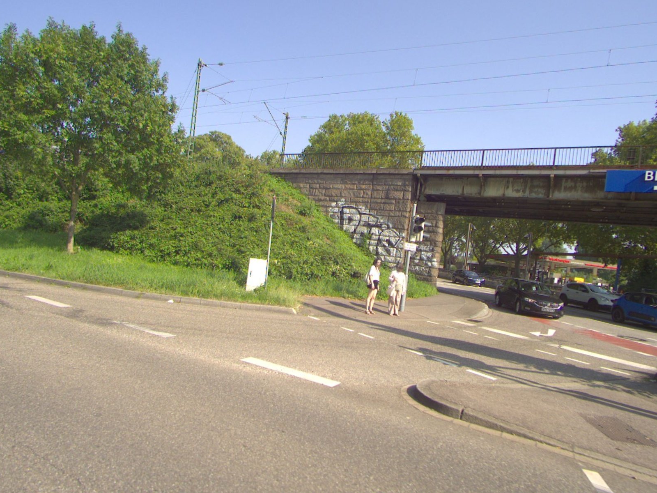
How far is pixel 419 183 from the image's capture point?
75.5 feet

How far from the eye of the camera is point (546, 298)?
17.1 m

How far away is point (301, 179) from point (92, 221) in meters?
12.0

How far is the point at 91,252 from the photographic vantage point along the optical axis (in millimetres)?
16663

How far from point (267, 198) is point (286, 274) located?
8.19 metres

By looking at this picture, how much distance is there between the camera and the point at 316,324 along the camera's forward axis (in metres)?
9.61

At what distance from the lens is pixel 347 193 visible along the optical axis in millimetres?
24337

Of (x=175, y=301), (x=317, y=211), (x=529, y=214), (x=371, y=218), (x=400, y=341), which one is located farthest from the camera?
(x=529, y=214)

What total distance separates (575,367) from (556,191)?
14271 millimetres

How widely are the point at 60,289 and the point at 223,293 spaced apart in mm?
4194

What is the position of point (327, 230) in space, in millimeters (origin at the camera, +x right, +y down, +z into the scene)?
(-55, -850, 22909)

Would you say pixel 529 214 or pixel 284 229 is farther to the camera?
pixel 529 214

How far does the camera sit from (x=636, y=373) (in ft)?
25.8

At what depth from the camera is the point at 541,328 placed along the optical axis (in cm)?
1371

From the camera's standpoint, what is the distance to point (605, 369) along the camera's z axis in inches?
312

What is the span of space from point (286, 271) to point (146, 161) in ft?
20.6

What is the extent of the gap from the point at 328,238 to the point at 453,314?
30.5 ft

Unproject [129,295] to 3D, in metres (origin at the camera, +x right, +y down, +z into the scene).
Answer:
(-5.07, 1.21, 10.27)

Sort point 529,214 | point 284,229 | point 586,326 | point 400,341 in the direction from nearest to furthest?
point 400,341 → point 586,326 → point 284,229 → point 529,214

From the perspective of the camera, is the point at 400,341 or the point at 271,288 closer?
the point at 400,341

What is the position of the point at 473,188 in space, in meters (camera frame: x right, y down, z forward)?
(7.74, -2.99, 21.77)

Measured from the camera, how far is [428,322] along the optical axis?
40.4 feet

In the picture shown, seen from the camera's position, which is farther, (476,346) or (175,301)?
(175,301)
